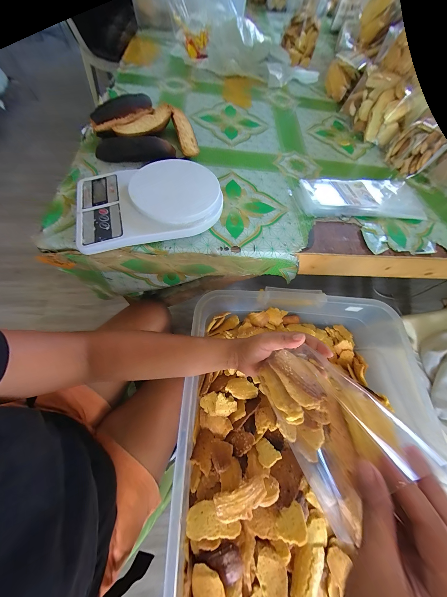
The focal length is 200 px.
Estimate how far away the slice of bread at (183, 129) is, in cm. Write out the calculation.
Edges: (175, 107), (190, 158)
Physical size ≈ 10.9 cm
Apparent size = √((190 − 175)² + (158 − 107)²) = 53 px
Depth = focal length × physical size ÷ apparent size = 200 × 10.9 ÷ 53 = 41.1 cm
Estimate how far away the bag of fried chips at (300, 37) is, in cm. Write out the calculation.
Edges: (307, 15), (293, 65)
Physical size ≈ 15.3 cm
Apparent size = √((307 − 293)² + (65 − 15)²) = 52 px
Depth = focal length × physical size ÷ apparent size = 200 × 15.3 ÷ 52 = 58.8 cm
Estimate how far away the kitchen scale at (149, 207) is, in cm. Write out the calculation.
Edges: (76, 217), (222, 191)
Physical size ≈ 23.6 cm
Apparent size = √((222 − 76)² + (217 − 191)²) = 148 px
Depth = focal length × physical size ÷ apparent size = 200 × 23.6 ÷ 148 = 31.9 cm
